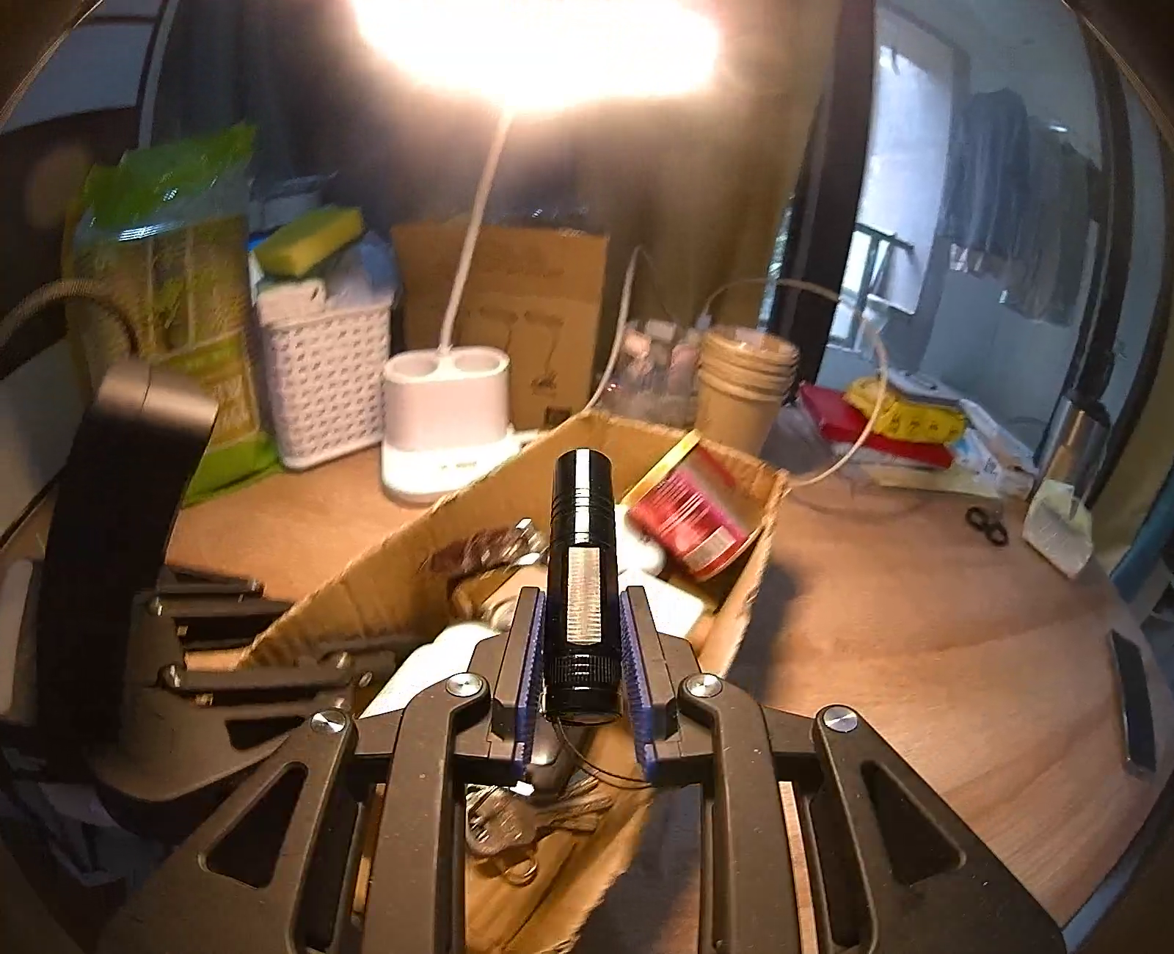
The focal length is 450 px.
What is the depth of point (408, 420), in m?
0.299
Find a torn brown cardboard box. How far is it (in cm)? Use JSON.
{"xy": [385, 591], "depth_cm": 16.5}
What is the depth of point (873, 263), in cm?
172.8
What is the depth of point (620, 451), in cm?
28.5
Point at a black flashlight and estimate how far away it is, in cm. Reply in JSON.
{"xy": [580, 627], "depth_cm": 10.7}
